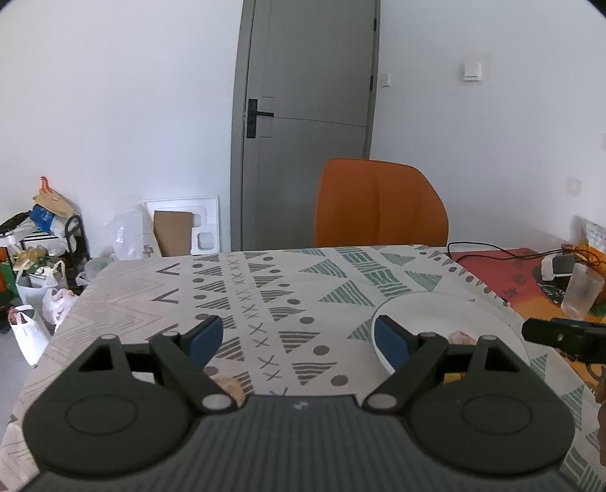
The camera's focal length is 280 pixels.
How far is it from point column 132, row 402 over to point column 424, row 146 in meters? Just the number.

1.479

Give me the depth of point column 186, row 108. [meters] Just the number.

1.348

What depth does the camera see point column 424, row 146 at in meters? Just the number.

1.246

